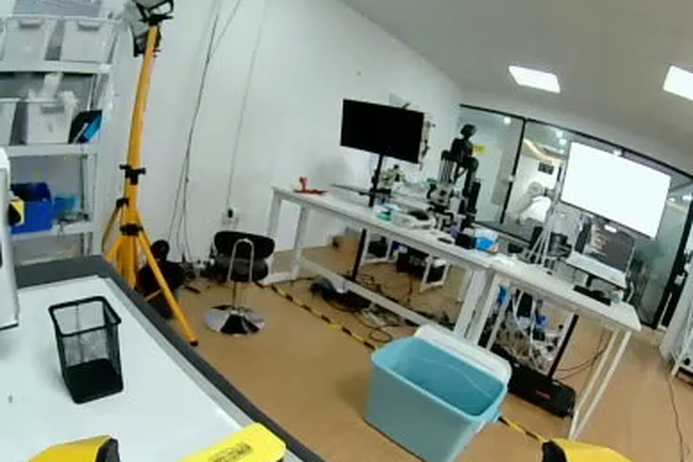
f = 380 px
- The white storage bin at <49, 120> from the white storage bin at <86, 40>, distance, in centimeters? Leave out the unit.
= 44.3
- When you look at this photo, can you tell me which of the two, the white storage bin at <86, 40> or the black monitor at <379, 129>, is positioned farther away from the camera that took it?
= black monitor
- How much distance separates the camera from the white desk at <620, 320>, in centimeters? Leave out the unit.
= 127.7
